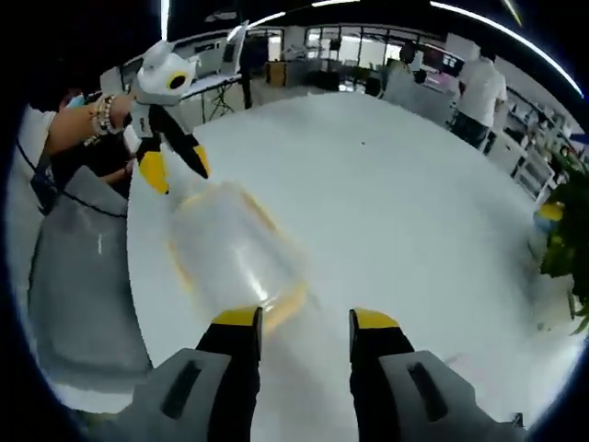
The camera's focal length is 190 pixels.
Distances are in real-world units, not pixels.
Input: How far are the spot at pixel [322, 124] and the spot at pixel [146, 215] from each other?
Output: approx 531 millimeters
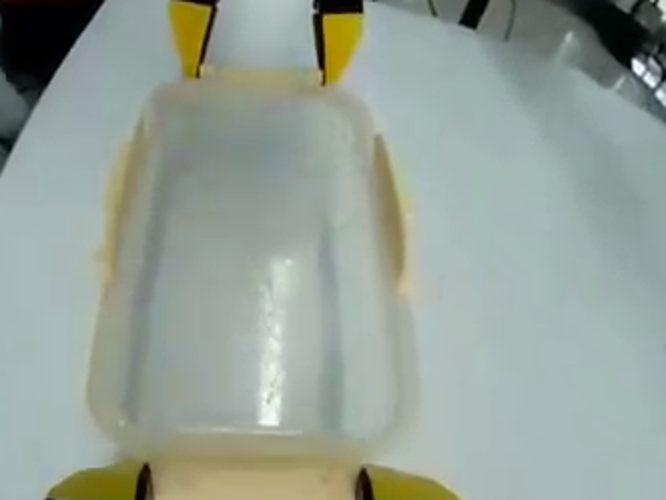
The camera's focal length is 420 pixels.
Input: How far are the spot at pixel [127, 330] and the spot at pixel [376, 77] from each other?
Output: approx 323 millimeters
